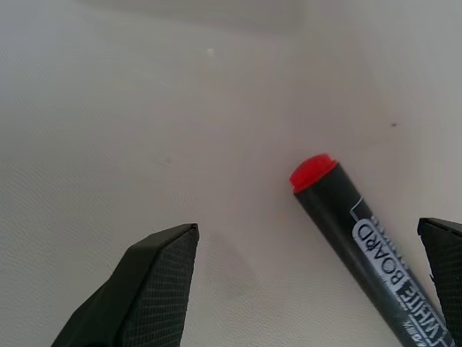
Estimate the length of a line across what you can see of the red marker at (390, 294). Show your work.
Actual size ≈ 1.7 cm
Edge pixels: (374, 305), (414, 278)
Size in pixels = sqrt((414 - 374)^2 + (305 - 278)^2) = 48 px
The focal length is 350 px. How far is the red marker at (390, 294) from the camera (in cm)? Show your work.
Distance = focal length * actual size / size in pixels = 350 * 1.7 / 48 = 12.4 cm
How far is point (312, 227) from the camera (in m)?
0.12
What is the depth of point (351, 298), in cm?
12.6
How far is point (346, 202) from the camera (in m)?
0.12
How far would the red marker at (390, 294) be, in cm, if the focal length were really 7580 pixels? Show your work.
Distance = focal length * actual size / size in pixels = 7580 * 1.7 / 48 = 268.5 cm
